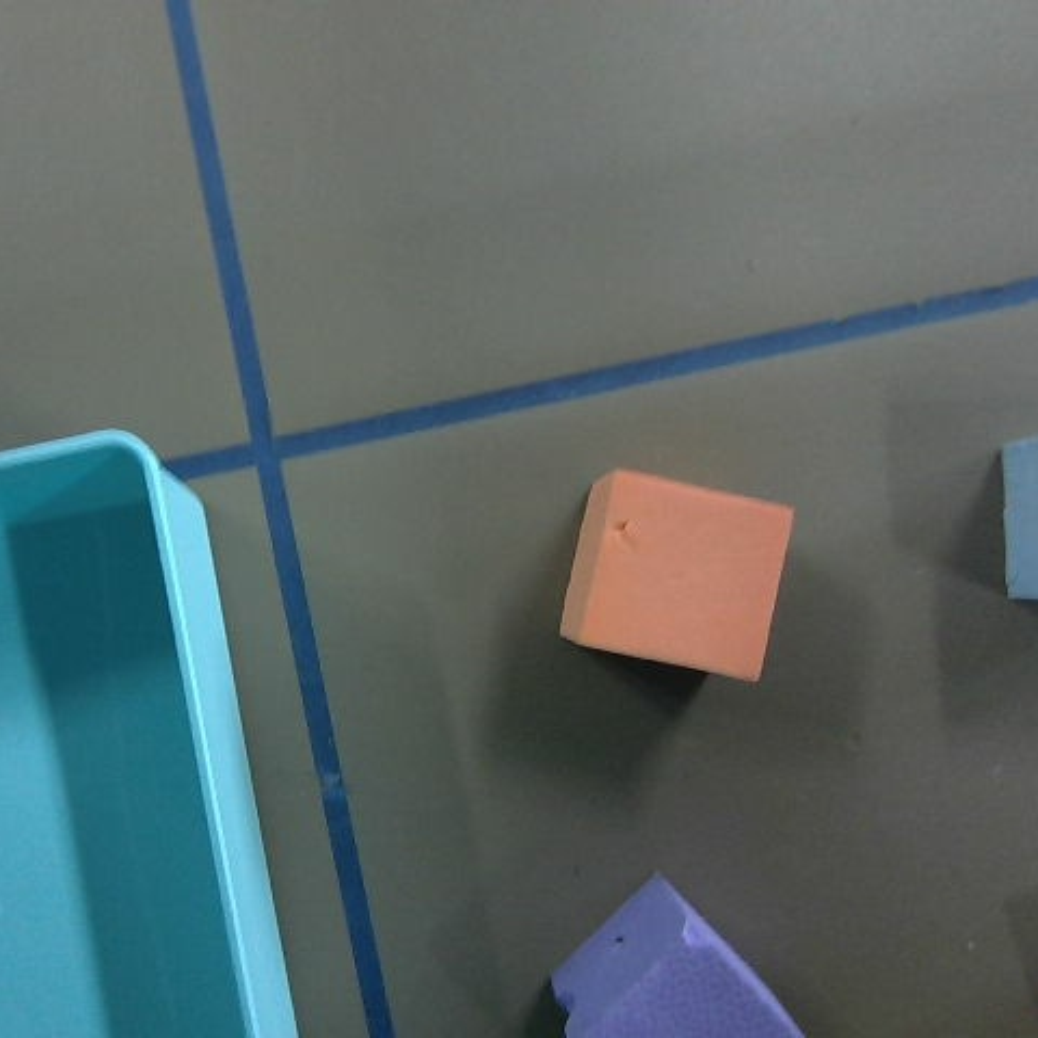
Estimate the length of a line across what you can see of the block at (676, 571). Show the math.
Physical size ≈ 6.1 cm
Edge pixels: (657, 661), (695, 488)
Size in pixels = √((695 − 657)² + (661 − 488)²) = 177 px
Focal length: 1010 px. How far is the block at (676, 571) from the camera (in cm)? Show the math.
Depth = focal length × physical size / size in pixels = 1010 × 6.1 / 177 = 34.8 cm
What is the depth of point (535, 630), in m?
0.403
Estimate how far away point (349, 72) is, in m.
0.413
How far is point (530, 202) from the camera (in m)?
0.409
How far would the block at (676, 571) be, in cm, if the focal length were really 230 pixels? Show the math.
Depth = focal length × physical size / size in pixels = 230 × 6.1 / 177 = 7.9 cm
